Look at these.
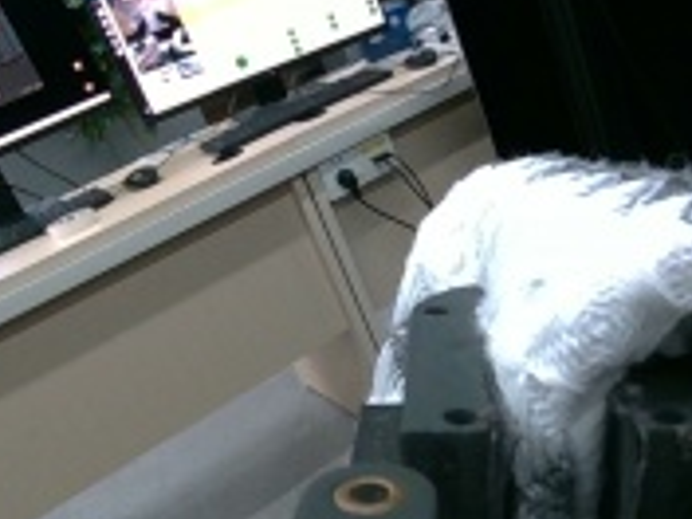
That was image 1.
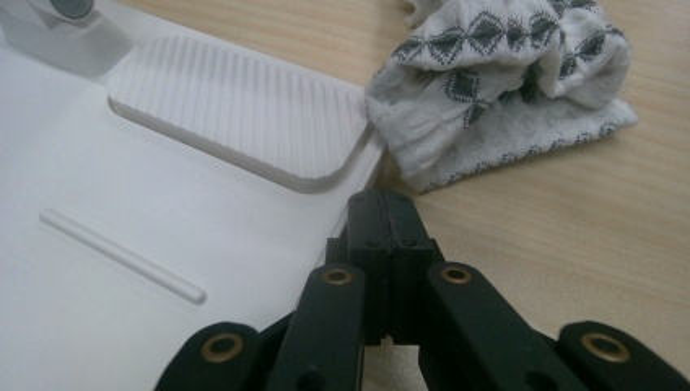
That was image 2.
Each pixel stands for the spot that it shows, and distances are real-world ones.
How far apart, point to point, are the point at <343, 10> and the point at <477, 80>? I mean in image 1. about 2.0 ft
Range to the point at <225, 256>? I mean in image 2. about 0.3 ft
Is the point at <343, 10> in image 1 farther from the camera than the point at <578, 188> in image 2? yes
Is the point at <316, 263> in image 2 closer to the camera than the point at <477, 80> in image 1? yes
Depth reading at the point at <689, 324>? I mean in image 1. about 0.3 ft
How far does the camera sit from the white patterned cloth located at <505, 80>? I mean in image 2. about 0.3 ft
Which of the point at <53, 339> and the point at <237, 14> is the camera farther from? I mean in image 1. the point at <237, 14>
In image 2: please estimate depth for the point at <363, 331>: about 0.2 ft
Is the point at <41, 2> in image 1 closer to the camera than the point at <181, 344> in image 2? no
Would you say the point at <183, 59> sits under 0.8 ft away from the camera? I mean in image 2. yes
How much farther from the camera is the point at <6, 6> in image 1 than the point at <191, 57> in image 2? 5.6 ft
